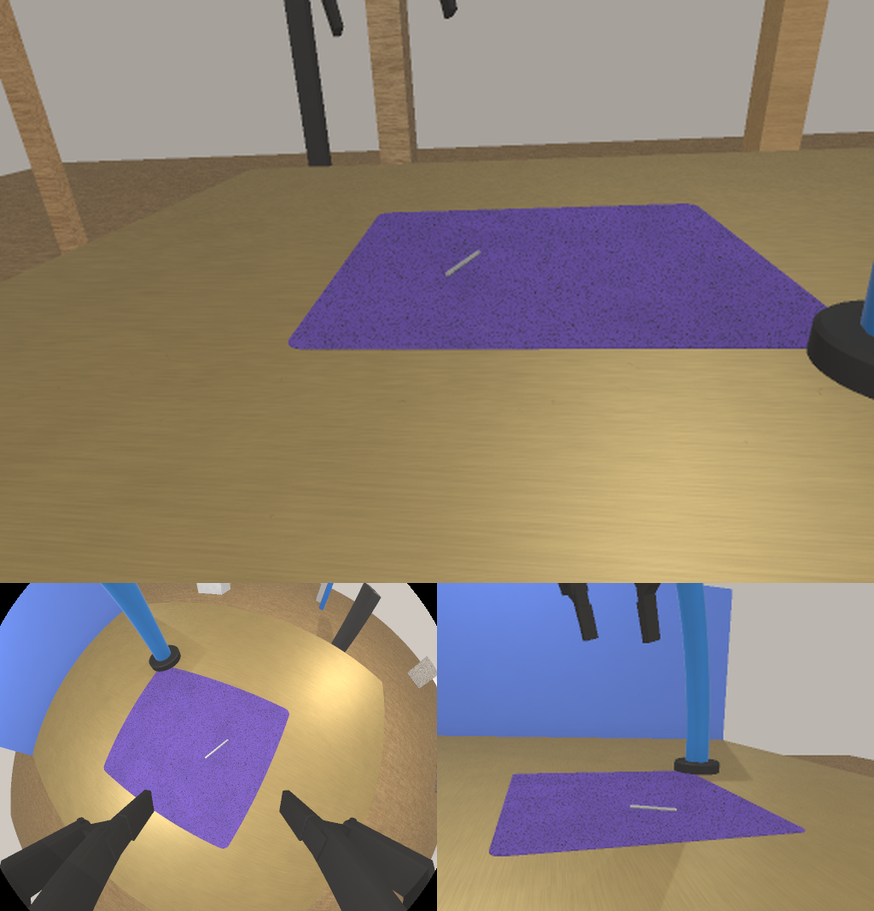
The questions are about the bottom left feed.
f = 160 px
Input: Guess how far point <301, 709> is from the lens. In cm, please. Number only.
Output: 30.9
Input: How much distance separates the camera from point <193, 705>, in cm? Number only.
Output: 33.2
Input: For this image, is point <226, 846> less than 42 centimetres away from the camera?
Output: yep
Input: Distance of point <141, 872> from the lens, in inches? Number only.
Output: 10.2
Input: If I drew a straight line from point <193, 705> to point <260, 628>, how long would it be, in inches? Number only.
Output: 13.3
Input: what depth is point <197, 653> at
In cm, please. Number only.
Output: 36.7
